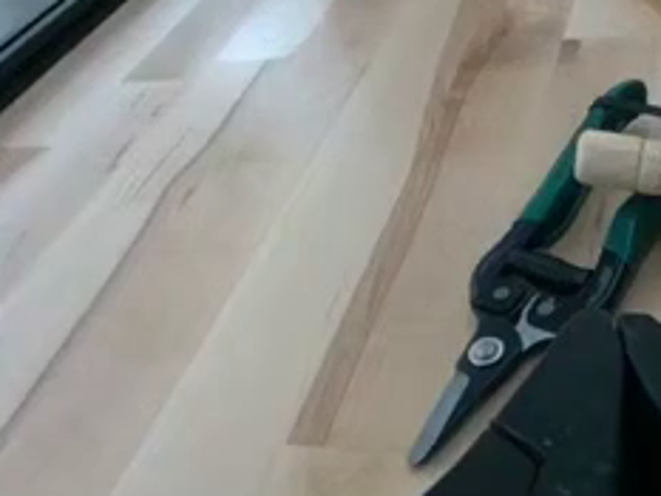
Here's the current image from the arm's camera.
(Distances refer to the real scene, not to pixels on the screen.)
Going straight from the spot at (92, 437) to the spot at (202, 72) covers 226 millimeters.
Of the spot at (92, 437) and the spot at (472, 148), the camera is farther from the spot at (472, 148).
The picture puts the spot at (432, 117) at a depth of 376 millimeters.
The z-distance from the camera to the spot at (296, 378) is 283 millimeters.
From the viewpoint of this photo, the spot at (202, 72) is 467 millimeters away.
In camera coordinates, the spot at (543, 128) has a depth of 347 millimeters.
